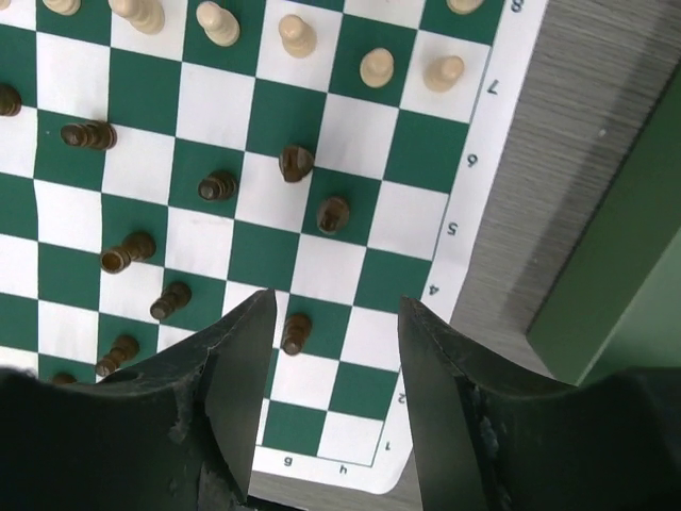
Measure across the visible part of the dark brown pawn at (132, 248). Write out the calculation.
Physical size: about 3.1 cm
Opposite edges: (100, 265), (153, 239)
Size in the image = sqrt((153 - 100)^2 + (265 - 239)^2) = 59 px
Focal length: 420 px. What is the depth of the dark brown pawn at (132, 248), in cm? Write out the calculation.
Depth = focal length * physical size / size in the image = 420 * 3.1 / 59 = 22.1 cm
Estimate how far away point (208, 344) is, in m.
0.096
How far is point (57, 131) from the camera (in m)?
0.218
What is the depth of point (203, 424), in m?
0.074
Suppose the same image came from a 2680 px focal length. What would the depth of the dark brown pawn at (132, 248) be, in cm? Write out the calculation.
Depth = focal length * physical size / size in the image = 2680 * 3.1 / 59 = 140.8 cm
